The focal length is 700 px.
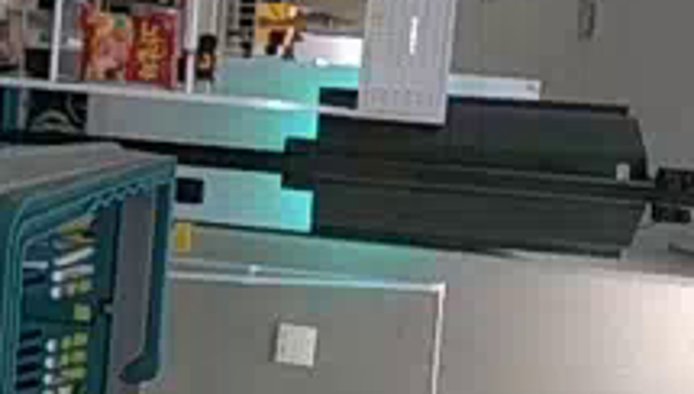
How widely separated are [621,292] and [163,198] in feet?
6.775

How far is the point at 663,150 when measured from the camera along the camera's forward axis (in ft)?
10.926

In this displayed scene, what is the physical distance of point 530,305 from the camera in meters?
2.322

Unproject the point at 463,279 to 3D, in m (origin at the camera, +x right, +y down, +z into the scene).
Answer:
(0.354, 0.254, 2.313)

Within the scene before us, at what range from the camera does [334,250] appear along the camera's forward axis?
2.299 metres

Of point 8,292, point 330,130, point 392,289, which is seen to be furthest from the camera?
point 392,289

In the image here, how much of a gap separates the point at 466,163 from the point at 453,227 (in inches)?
6.52

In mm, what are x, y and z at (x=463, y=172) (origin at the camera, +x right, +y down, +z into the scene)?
(236, -54, 1513)

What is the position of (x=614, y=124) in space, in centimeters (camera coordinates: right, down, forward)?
(58.7, -16.6, 164.6)

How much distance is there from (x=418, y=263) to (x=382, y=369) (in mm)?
358

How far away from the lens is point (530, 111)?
5.395 feet

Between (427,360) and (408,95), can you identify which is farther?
(427,360)

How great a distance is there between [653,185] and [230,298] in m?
1.309

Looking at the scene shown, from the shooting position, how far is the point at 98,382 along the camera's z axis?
21.18 inches

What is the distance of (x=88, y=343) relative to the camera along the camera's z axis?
1.782 ft

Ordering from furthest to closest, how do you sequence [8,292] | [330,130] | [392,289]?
[392,289], [330,130], [8,292]

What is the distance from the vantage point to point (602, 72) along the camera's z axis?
4029mm

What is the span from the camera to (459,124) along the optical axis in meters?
1.604

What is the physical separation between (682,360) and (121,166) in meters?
2.308

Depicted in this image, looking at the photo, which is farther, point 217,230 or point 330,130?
point 217,230

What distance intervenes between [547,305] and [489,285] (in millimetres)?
184

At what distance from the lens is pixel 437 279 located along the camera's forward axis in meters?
2.312

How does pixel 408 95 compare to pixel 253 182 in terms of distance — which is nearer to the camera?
pixel 408 95
